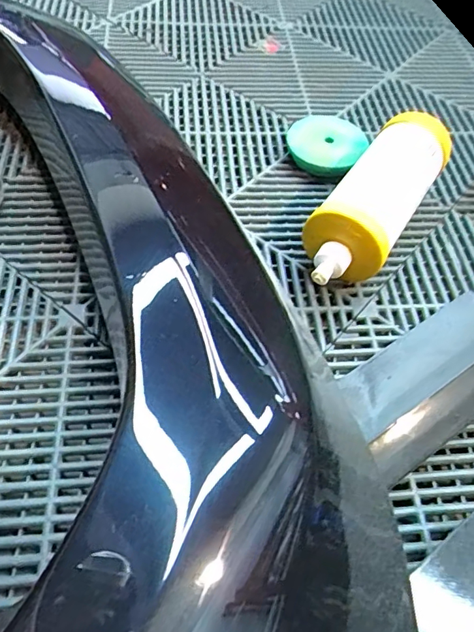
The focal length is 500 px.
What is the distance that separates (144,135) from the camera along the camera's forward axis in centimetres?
46.6

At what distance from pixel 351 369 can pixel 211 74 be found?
0.513 m

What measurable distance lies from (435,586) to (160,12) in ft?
2.837

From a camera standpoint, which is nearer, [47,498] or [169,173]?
[47,498]

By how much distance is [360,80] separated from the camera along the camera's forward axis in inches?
29.74

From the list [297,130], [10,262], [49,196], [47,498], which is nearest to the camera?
[47,498]

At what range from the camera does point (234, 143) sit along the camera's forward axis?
64.3cm

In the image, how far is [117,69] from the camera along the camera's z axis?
649 millimetres

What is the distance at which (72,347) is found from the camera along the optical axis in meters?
0.449

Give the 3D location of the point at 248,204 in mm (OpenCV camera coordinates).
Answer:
(13, -128, 578)

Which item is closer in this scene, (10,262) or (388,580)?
(388,580)

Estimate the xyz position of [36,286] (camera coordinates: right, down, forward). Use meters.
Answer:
(-0.194, -0.029, 0.484)

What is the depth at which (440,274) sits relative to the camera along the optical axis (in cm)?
53.8

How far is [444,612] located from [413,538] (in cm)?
7.1

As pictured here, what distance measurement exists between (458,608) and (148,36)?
808 millimetres

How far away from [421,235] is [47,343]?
0.419 metres

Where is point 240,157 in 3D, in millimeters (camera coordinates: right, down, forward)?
(4, -196, 622)

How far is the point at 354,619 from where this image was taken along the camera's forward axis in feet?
0.924

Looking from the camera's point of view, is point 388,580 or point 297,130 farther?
point 297,130

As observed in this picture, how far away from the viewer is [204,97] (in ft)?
2.291

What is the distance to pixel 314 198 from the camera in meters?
0.580

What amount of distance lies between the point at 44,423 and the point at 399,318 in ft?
1.115

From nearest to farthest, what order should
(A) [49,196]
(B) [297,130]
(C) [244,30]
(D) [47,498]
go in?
(D) [47,498], (A) [49,196], (B) [297,130], (C) [244,30]
